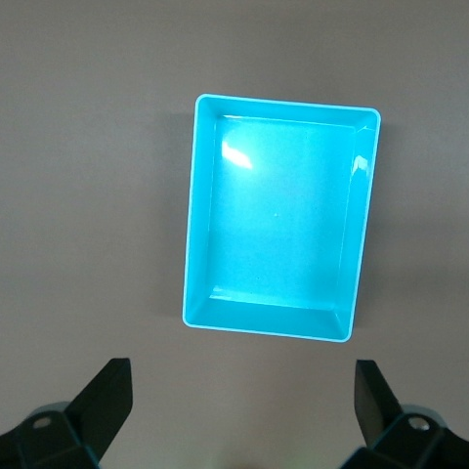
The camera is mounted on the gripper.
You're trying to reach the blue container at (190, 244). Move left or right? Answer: Left
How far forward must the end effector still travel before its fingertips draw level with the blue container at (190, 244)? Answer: 368 mm
